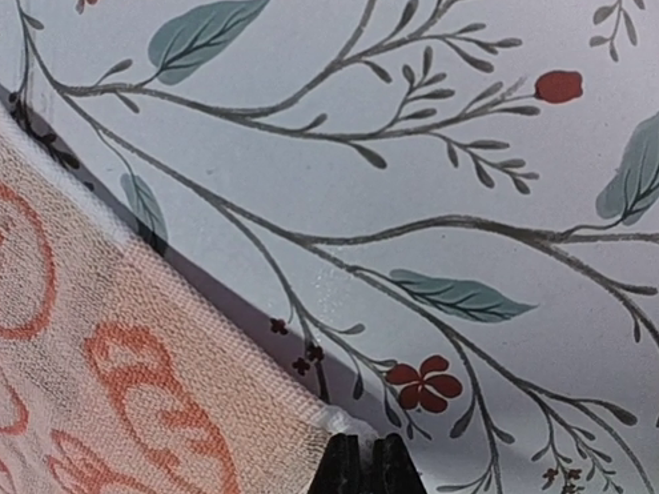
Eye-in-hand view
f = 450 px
What is the depth value of point 258,85 (centimeters)? Roughly is fine. Reply in plain English.
9 cm, roughly.
Depth-wise, which is further back, point 199,389 or point 44,422? Reply in plain English.
Point 44,422 is the farther one.
Distance of point 337,336 from camera < 20 cm? Answer yes or no.
yes
What's the 3D distance point 199,389 to point 561,401 (centimeters)? Roughly is fine. Reply in plain English.
About 8 cm.
What is the depth value of point 537,325 (centimeters)? Roughly is fine. Reply in plain English.
Looks like 9 cm.
Based on this photo, what's the distance between point 258,85 and point 337,336 (centimeters)? Roughly is fine. Reply in plain English.
Around 5 cm, point to point.
